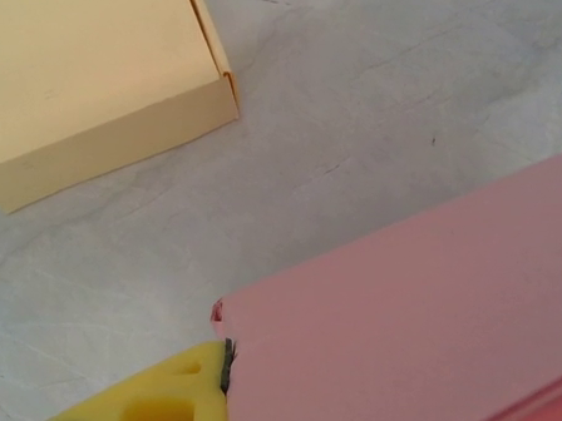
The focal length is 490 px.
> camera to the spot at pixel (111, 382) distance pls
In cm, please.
24.7 centimetres
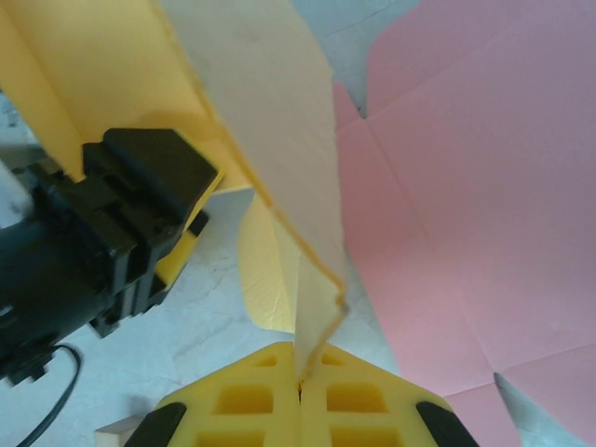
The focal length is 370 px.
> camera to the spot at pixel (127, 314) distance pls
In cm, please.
19.3 centimetres
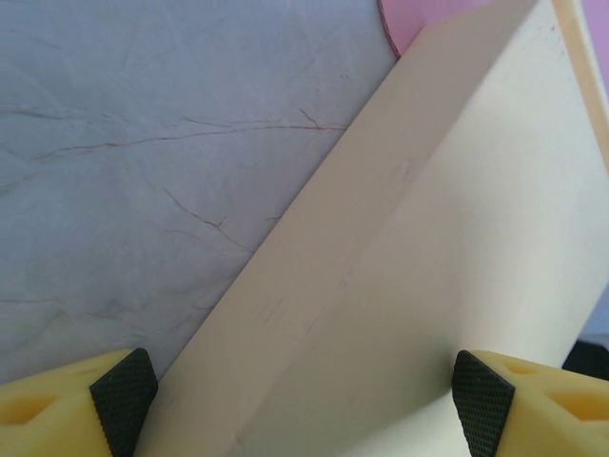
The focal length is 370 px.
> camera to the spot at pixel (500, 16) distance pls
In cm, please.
9.1 centimetres
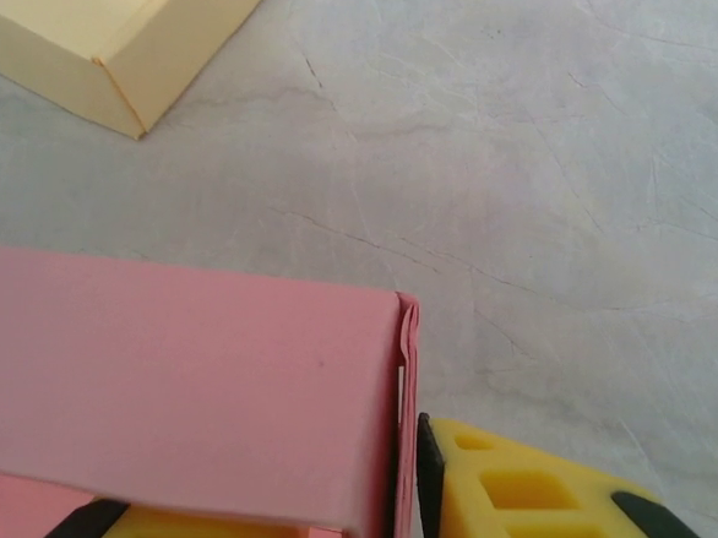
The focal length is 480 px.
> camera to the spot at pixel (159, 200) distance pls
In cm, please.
19.7 centimetres
